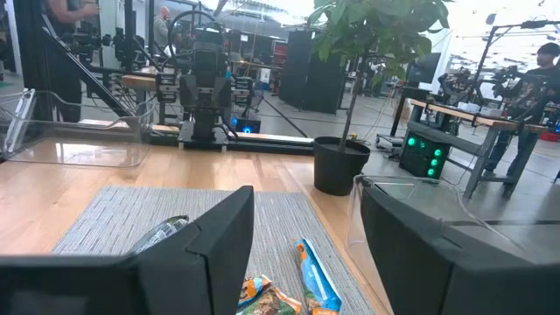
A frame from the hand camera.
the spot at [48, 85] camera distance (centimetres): 61.9
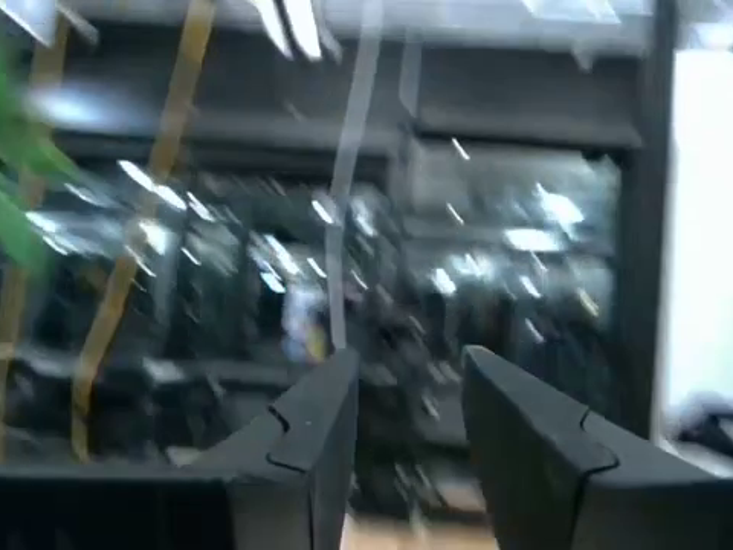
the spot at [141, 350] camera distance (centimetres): 225.5
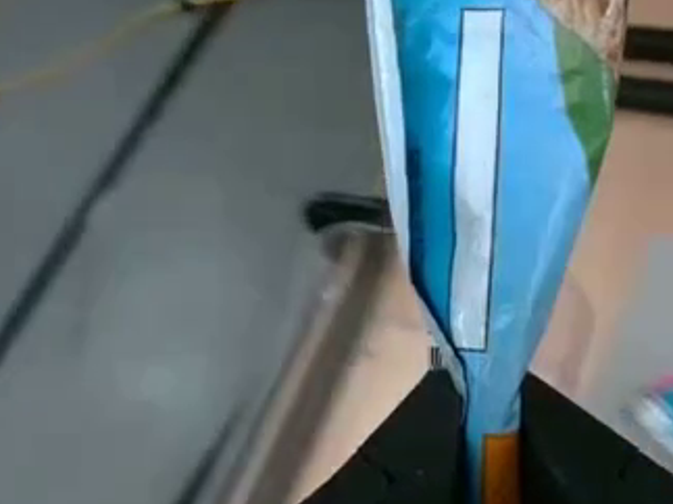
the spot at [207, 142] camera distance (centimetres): 201.7
